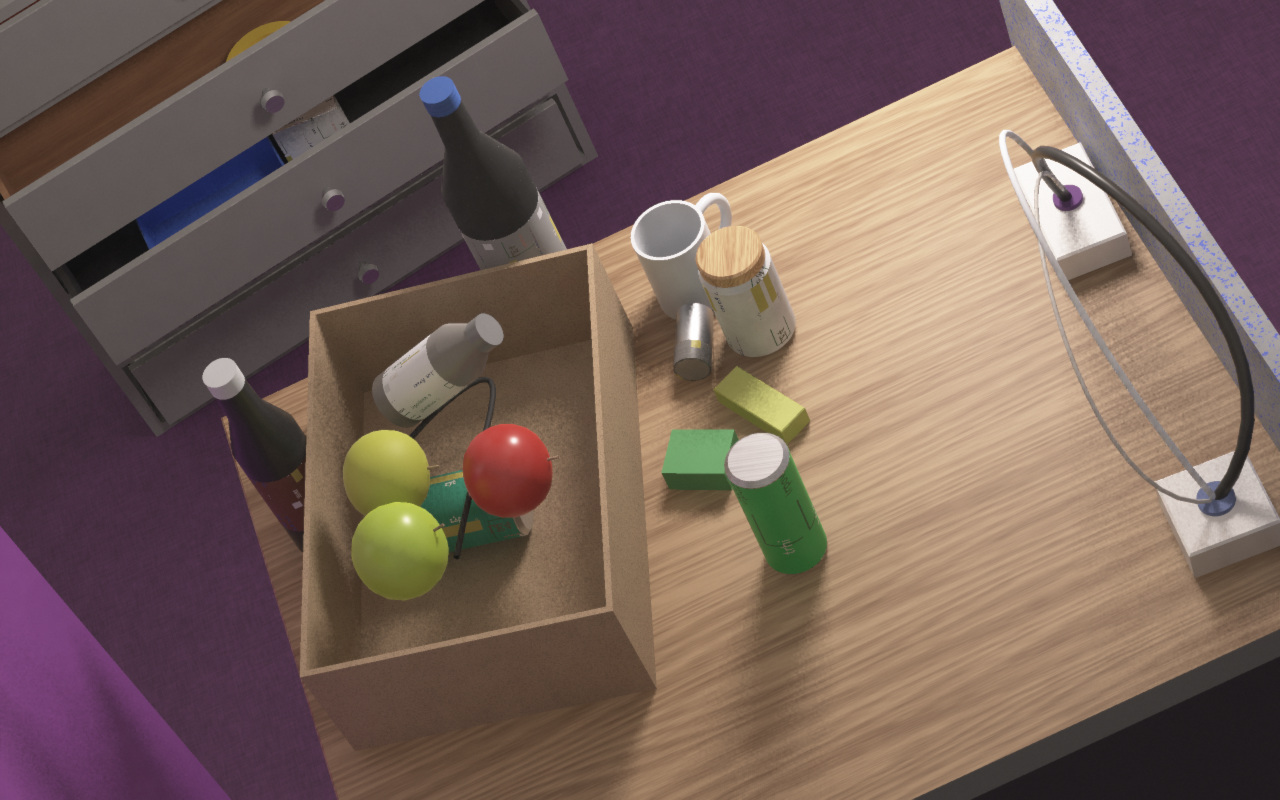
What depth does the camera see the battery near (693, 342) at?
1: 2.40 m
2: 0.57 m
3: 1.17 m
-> 1: 2.40 m
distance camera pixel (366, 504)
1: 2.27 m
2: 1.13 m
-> 1: 2.27 m
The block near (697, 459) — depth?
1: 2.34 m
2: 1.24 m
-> 1: 2.34 m
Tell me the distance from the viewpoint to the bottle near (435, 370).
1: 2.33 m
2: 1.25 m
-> 1: 2.33 m
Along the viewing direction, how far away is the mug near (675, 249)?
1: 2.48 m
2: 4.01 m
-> 1: 2.48 m
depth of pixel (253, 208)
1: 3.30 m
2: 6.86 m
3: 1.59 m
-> 1: 3.30 m
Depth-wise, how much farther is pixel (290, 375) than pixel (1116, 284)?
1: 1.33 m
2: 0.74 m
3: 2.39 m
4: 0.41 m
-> 1: 1.33 m
